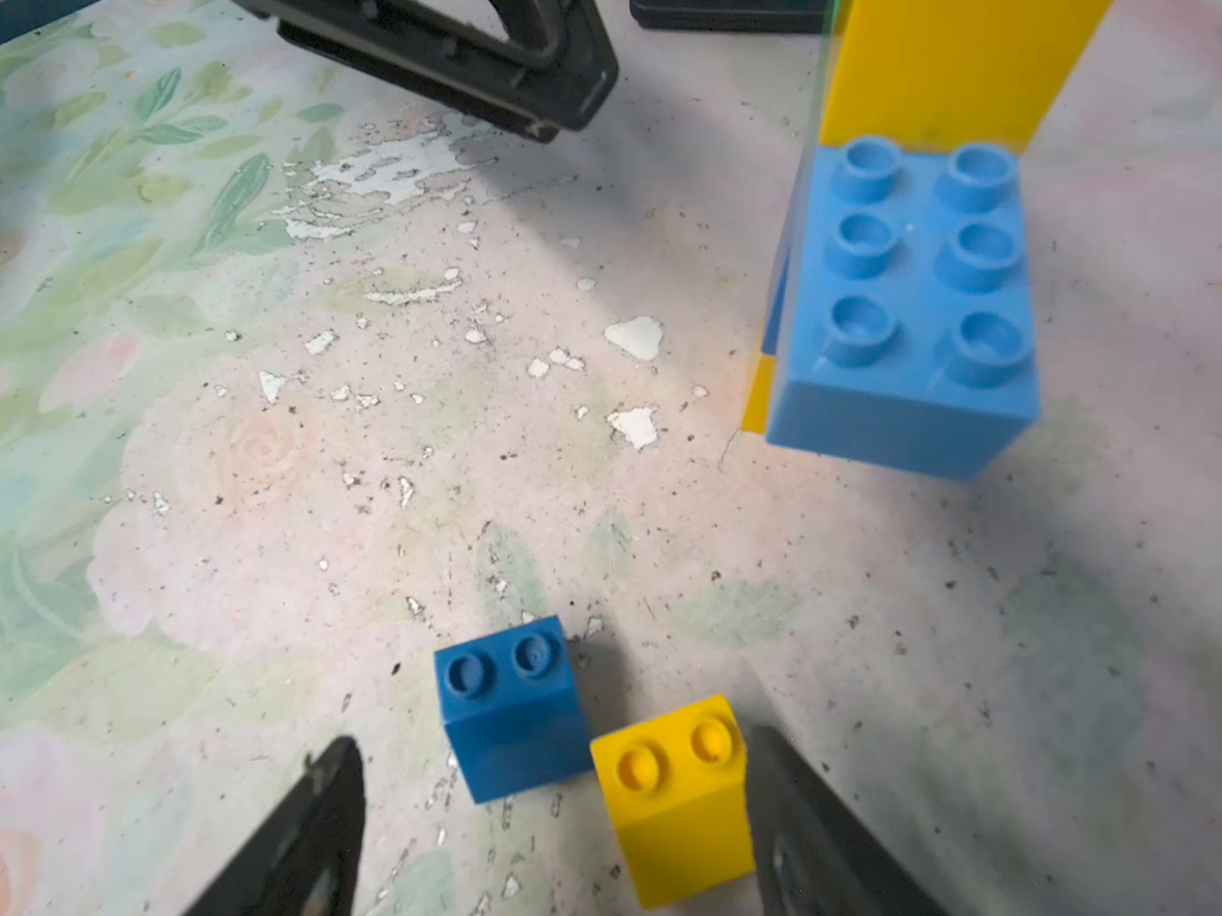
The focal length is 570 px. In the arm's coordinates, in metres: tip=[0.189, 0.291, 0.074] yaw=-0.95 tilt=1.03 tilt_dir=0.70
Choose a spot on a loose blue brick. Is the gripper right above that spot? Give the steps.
Loose blue brick: pixel (512, 709)
Going straight down, the gripper lands at: (571, 775)
Error right in the image: about -0.011 m
Error up in the image: about 0.012 m
Image right, in the arm's axes = (cos(yaw), sin(yaw)) = (cos(-0.95), sin(-0.95)) = (0.582, -0.813)
Image up, in the arm's axes = (-sin(yaw), cos(yaw)) = (0.813, 0.582)
Move = error right * image right + error up * image up = -0.011 * (0.582, -0.813) + 0.012 * (0.813, 0.582) = (0.003, 0.016) m
Goal = tip + move = (0.189, 0.291) + (0.003, 0.016) = (0.192, 0.307) m
Distance to move = sqrt(0.003^2 + 0.016^2) = 0.016 m
Lined up (within 0.02 m)? 0.016 < 0.02, so yes
